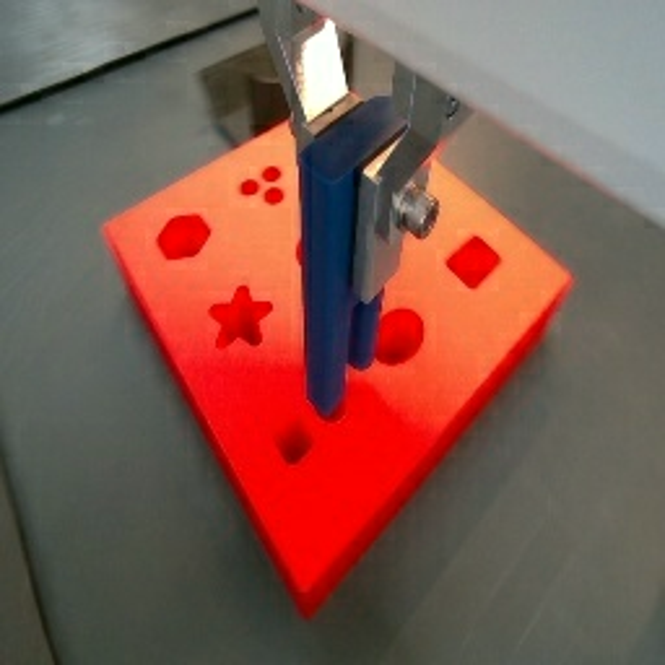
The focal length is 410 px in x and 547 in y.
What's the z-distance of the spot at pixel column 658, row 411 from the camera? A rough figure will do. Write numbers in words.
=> Twenty-eight centimetres.
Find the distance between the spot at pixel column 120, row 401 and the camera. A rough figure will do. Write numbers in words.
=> Twenty-seven centimetres.
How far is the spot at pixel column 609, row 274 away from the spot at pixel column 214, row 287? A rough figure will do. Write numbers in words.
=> Thirty-two centimetres.
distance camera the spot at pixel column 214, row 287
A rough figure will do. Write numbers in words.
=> Twenty-five centimetres.
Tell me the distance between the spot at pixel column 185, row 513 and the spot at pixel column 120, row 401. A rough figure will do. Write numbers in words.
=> Eight centimetres.
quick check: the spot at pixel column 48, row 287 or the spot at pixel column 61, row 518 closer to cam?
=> The spot at pixel column 61, row 518.
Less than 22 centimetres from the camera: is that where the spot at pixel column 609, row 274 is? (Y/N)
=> N.
